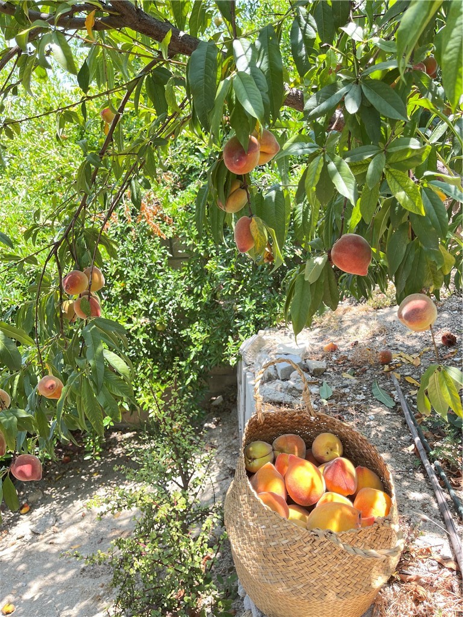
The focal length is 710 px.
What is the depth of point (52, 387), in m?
0.975
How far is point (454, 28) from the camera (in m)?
0.595
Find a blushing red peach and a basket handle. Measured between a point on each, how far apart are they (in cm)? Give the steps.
Blushing red peach: at (334, 517), depth ~ 112.5 cm
Basket handle: at (363, 551), depth ~ 105.7 cm
Offset in the image plane ~ 4.6 cm
Depth offset = 112.5 - 105.7 = 6.8 cm
Straight-line distance = sqrt(offset in the image plane**2 + depth offset**2) = sqrt(4.6**2 + 6.8**2) = 8.2 cm
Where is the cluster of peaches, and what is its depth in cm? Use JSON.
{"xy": [314, 483], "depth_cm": 119.8}
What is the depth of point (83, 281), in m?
1.056
